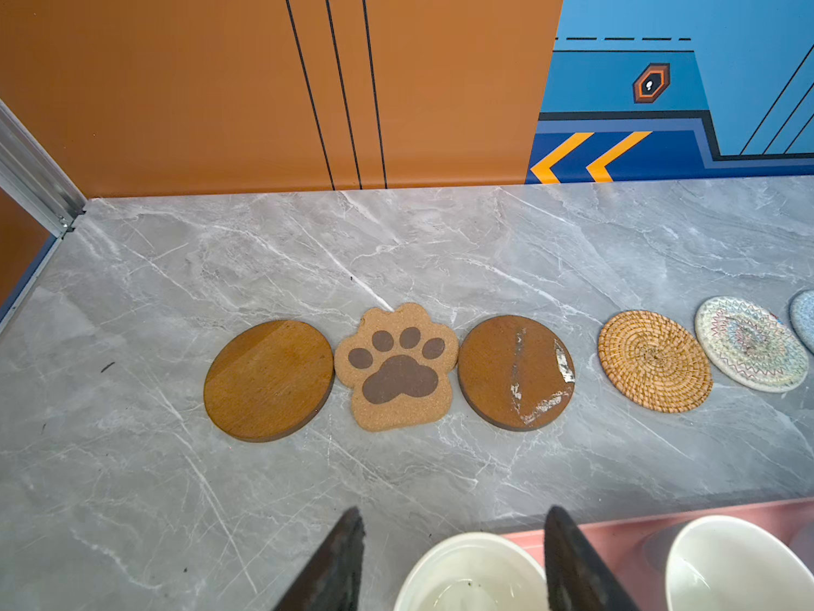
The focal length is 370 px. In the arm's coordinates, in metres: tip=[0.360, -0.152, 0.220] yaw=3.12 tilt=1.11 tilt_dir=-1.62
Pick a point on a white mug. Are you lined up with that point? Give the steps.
White mug: pixel (471, 599)
Going straight down, the gripper lands at: (437, 569)
Gap right in the image ~ 0.026 m
Gap up in the image ~ -0.009 m
Image right, in the arm's axes = (cos(yaw), sin(yaw)) = (cos(3.12), sin(3.12)) = (-1.000, 0.022)
Image up, in the arm's axes = (-sin(yaw), cos(yaw)) = (-0.022, -1.000)
Move = gap right * image right + gap up * image up = 0.026 * (-1.000, 0.022) + (-0.009) * (-0.022, -1.000) = (-0.026, 0.010) m
New position = tip + move = (0.360, -0.152) + (-0.026, 0.010) = (0.334, -0.142) m
Length of the move = sqrt((-0.026)**2 + 0.010**2) = 0.028 m
Lined up (within 0.02 m)? 0.028 >= 0.02, so no
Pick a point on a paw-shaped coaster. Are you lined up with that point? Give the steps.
Paw-shaped coaster: pixel (396, 368)
Going straight down, the gripper lands at: (437, 569)
Gap right in the image ~ -0.038 m
Gap up in the image ~ 0.155 m
Image right, in the arm's axes = (cos(yaw), sin(yaw)) = (cos(3.12), sin(3.12)) = (-1.000, 0.022)
Image up, in the arm's axes = (-sin(yaw), cos(yaw)) = (-0.022, -1.000)
Move = gap right * image right + gap up * image up = -0.038 * (-1.000, 0.022) + 0.155 * (-0.022, -1.000) = (0.035, -0.156) m
New position = tip + move = (0.360, -0.152) + (0.035, -0.156) = (0.395, -0.308) m
Length of the move = sqrt(0.035**2 + (-0.156)**2) = 0.160 m
Lined up (within 0.02 m)? 0.160 >= 0.02, so no
